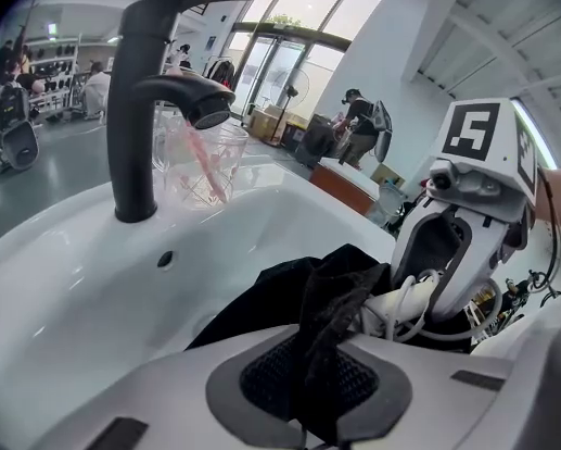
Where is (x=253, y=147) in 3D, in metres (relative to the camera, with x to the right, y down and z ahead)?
(-0.446, -1.237, 2.532)

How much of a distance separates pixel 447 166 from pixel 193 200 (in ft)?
0.829

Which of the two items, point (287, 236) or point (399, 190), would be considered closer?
point (287, 236)

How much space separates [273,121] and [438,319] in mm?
3538

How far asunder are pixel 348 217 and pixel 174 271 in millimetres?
329

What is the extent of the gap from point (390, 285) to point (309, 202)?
23.1 cm

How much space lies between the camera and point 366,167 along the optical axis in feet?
9.415

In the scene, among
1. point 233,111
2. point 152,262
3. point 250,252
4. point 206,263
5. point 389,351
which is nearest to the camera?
point 389,351

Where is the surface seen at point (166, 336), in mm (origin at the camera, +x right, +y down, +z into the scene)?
(-148, 134, 160)

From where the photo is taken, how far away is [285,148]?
3.163m

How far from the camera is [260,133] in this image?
3077 mm

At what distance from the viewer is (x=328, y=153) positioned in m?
2.600

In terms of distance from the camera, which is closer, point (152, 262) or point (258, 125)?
point (152, 262)

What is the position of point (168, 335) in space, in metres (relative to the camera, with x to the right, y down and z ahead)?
(-0.146, 0.133, 0.163)

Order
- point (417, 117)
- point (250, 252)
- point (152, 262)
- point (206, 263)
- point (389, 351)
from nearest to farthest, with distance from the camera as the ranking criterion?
point (389, 351) < point (152, 262) < point (206, 263) < point (250, 252) < point (417, 117)

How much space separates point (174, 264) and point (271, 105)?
12.507ft

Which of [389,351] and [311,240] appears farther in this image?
[311,240]

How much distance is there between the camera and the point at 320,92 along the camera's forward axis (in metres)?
2.697

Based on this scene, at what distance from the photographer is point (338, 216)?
1.085 feet

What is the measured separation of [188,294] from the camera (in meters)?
0.190

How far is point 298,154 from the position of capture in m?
2.853

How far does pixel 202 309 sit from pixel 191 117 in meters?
0.225

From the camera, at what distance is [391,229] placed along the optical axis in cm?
266.6
